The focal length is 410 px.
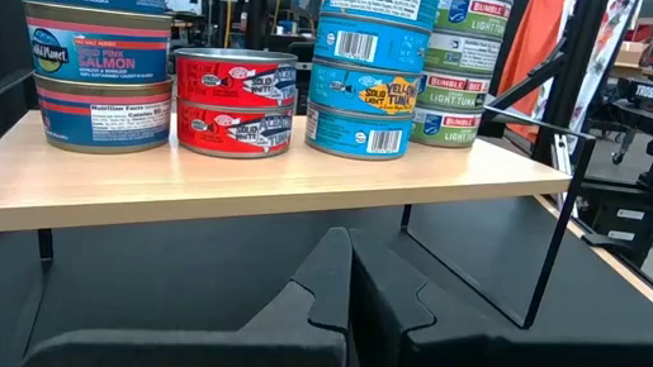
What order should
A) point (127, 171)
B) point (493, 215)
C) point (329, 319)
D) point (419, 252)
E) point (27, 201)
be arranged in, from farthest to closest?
point (493, 215) → point (419, 252) → point (127, 171) → point (27, 201) → point (329, 319)

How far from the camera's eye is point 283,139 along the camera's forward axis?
11.75 inches

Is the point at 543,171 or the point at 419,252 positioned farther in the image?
the point at 419,252

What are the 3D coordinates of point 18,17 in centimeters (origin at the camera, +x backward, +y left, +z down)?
(-135.9, 106.5, -57.6)

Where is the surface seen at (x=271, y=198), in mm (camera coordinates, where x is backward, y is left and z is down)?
(-228, 31, 8)

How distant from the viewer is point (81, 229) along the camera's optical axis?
16.52 inches

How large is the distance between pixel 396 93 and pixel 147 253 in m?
0.282

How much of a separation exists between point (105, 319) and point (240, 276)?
0.119m

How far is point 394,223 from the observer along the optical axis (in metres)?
0.534

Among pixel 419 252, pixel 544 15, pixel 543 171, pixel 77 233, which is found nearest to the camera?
pixel 543 171

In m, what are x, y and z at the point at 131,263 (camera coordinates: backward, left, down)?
(-0.380, 0.185, 0.076)

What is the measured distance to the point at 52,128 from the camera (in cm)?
25.1

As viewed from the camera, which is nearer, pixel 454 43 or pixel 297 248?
pixel 454 43

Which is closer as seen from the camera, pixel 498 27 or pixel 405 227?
pixel 498 27

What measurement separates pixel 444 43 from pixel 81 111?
0.916ft

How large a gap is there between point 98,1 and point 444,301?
24.5 centimetres

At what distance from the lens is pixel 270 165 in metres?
0.275

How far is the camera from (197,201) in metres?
0.212

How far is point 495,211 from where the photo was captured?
1.988 ft

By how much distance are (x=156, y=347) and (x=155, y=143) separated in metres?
0.268

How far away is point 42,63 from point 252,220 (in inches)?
11.48

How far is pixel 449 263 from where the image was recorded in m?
0.454

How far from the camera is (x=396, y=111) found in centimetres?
30.7
